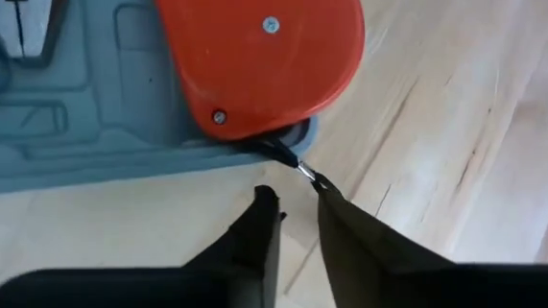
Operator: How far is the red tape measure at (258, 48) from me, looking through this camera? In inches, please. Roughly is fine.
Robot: It's 3 in away.
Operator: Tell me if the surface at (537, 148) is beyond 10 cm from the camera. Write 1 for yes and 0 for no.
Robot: 1
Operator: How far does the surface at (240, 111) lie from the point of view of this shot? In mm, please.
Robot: It's roughly 82 mm from the lens.
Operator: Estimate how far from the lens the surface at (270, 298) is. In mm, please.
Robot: Depth: 77 mm.
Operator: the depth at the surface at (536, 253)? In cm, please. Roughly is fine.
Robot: I'd estimate 23 cm.
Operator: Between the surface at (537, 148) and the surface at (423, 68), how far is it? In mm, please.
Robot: About 135 mm.
